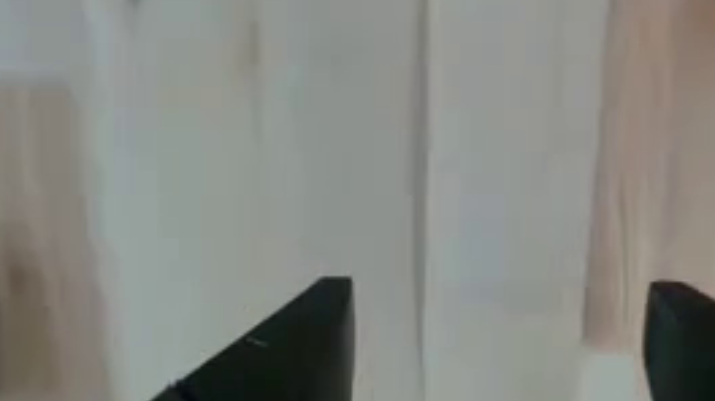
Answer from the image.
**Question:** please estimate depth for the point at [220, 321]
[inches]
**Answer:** About 10.1 in

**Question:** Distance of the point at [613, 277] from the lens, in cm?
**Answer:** About 23.4 cm

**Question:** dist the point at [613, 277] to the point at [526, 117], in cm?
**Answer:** About 5.0 cm

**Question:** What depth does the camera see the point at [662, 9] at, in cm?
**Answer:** About 20.9 cm

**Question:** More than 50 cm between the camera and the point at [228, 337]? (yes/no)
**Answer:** No

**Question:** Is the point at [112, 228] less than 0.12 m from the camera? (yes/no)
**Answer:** No

